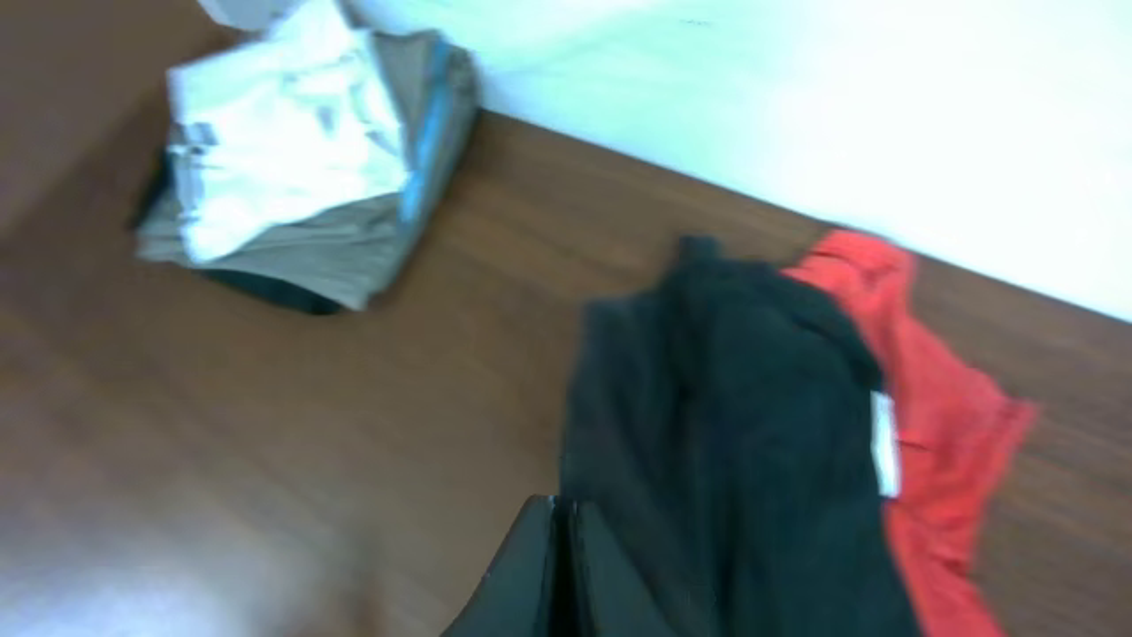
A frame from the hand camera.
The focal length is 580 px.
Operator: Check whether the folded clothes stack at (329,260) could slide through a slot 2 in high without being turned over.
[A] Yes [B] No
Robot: B
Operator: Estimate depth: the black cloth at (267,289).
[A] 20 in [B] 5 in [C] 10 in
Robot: A
